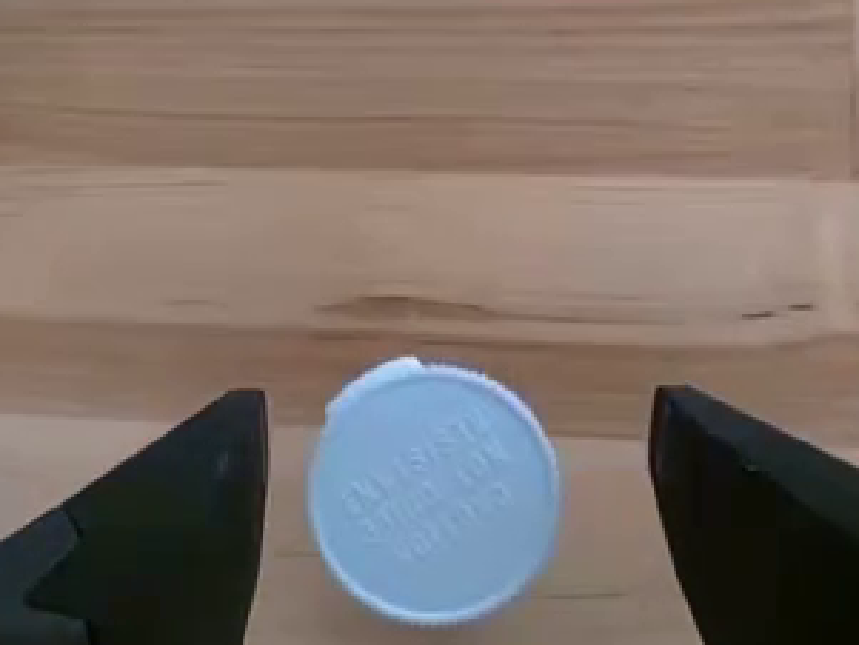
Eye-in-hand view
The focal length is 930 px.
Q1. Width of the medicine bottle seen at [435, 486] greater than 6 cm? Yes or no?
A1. no

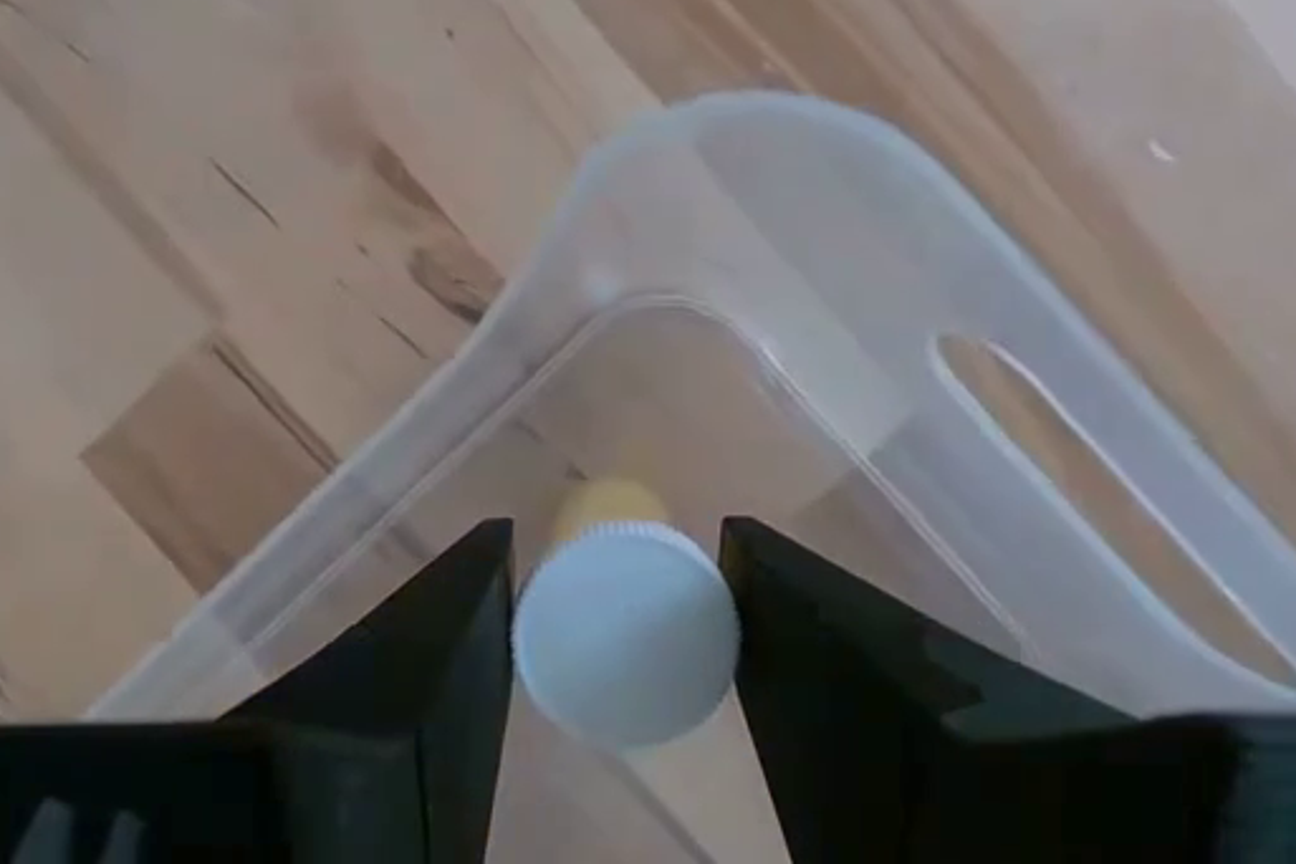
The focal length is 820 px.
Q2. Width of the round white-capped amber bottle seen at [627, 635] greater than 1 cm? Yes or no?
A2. yes

